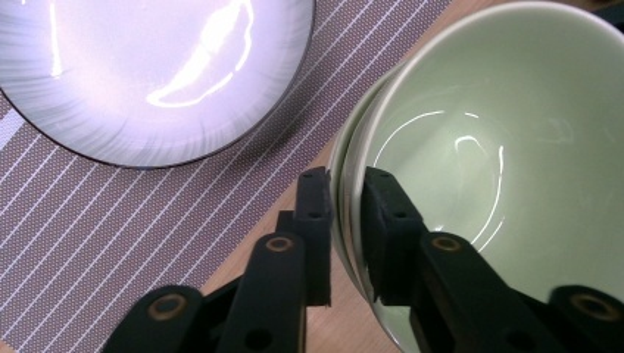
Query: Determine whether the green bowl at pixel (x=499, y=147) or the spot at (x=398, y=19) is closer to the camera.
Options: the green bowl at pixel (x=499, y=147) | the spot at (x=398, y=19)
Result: the green bowl at pixel (x=499, y=147)
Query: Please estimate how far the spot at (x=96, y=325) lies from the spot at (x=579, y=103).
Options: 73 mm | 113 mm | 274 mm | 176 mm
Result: 274 mm
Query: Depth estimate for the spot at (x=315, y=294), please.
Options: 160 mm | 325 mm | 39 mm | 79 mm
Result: 79 mm
